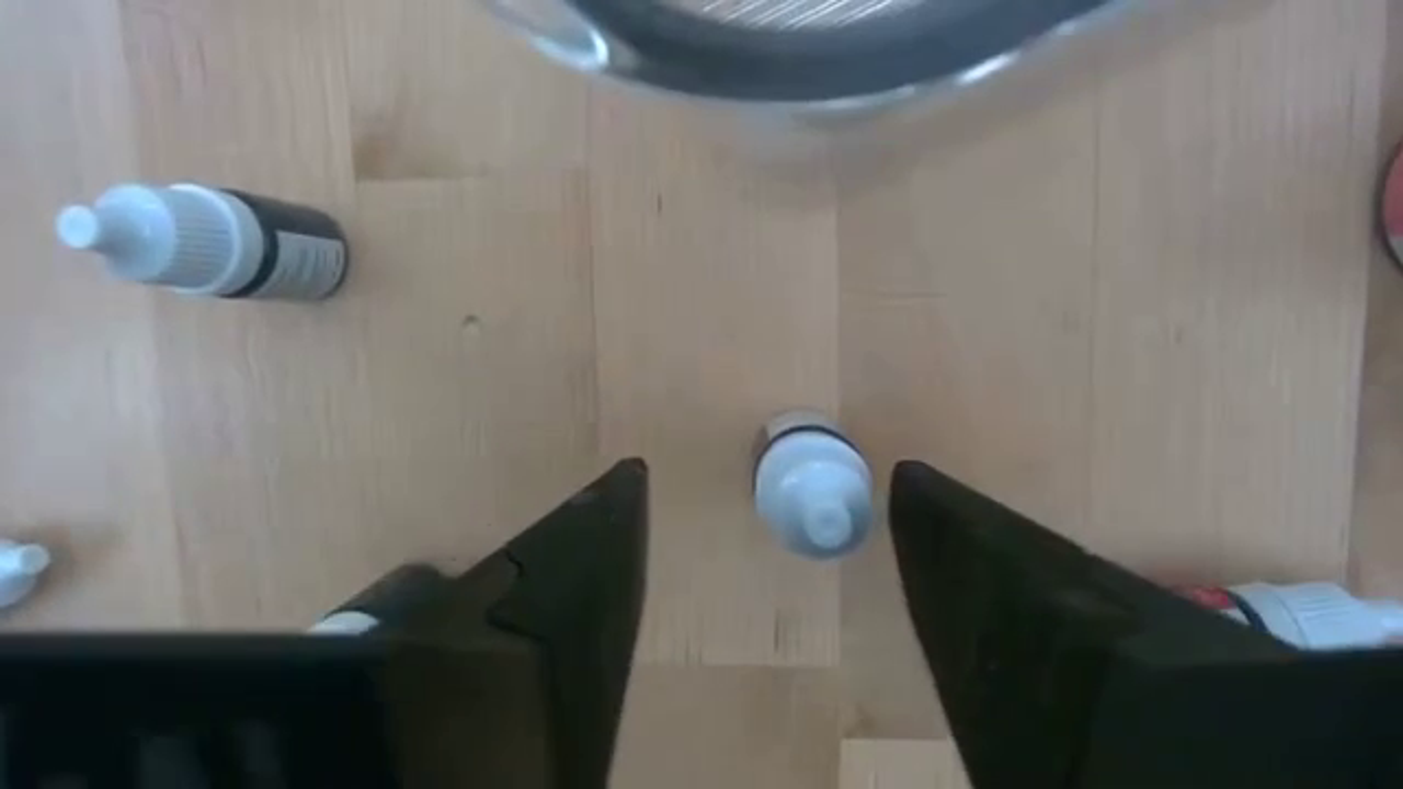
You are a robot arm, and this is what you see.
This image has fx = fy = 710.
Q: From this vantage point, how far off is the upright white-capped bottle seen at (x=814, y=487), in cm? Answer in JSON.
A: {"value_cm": 10.1}
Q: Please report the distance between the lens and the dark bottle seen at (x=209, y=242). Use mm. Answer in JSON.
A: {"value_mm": 108}
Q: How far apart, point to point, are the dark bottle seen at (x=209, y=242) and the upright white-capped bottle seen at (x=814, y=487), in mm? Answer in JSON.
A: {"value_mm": 100}
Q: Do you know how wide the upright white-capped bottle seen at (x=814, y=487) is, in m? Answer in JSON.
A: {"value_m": 0.017}
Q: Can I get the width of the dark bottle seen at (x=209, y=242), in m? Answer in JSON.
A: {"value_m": 0.017}
